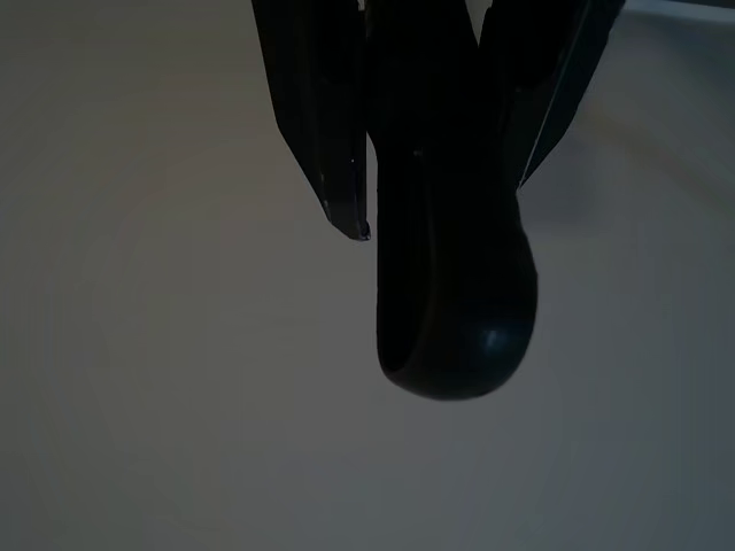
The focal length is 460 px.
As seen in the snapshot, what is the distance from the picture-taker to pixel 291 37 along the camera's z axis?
6.0 centimetres

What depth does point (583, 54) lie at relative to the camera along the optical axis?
6.5cm

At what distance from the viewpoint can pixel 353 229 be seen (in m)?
0.092

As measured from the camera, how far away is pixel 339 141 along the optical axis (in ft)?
0.235

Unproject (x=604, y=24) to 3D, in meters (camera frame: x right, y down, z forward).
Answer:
(0.032, -0.036, 0.063)

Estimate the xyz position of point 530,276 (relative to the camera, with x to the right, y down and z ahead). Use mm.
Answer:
(21, -1, 60)

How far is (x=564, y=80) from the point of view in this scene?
67mm

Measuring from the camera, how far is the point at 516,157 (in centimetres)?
7.5

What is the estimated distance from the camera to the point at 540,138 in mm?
74

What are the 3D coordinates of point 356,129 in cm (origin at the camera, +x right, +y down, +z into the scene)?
(-0.2, -2.4, 7.2)

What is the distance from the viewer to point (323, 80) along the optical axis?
2.49 inches

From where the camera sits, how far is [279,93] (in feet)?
0.222
